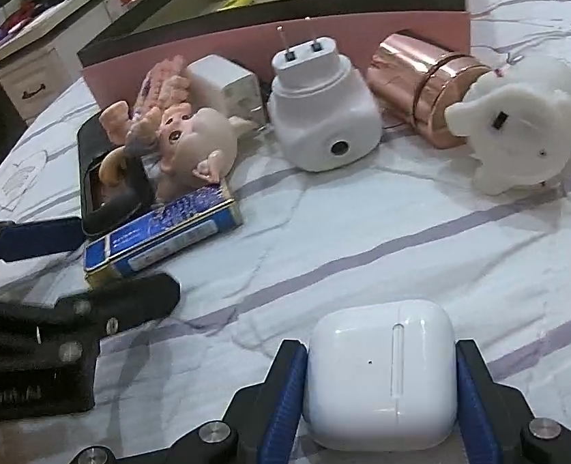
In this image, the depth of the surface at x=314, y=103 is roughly 0.175 meters.
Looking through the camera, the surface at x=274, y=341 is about 0.141 meters away.
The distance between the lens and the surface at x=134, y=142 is 0.201 meters.
